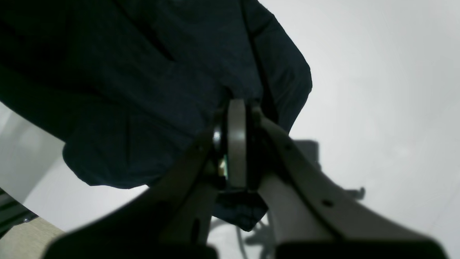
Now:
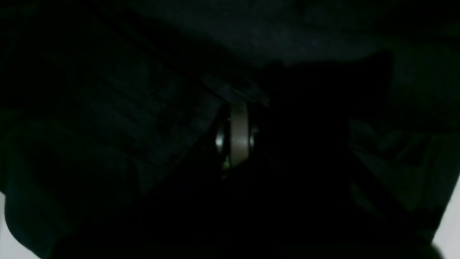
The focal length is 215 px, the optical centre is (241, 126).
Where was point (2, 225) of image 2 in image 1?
[44, 174]
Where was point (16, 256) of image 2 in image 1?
[45, 196]
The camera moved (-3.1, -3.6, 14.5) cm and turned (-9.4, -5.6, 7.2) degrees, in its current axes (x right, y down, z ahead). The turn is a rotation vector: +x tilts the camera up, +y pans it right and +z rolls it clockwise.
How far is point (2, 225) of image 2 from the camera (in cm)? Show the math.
Same point in image 1: (44, 174)
Lens distortion: too large to triangulate
Depth by eye ≈ 17.2 cm
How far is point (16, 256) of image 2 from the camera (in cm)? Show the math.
Same point in image 1: (45, 196)
Lens distortion: too large to triangulate
Depth by eye ≈ 18.0 cm
